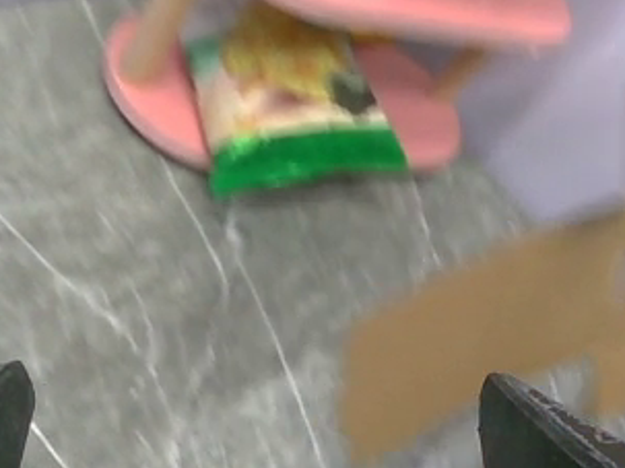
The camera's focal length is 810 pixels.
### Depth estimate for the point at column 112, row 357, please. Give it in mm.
Depth: 530 millimetres.

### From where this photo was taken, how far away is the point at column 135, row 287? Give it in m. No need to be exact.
Its depth is about 0.57 metres.

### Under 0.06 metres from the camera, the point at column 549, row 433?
no

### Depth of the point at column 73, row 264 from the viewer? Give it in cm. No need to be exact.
It's 56 centimetres away.

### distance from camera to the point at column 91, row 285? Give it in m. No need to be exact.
0.56 metres, roughly.

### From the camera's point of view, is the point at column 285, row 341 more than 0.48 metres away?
yes

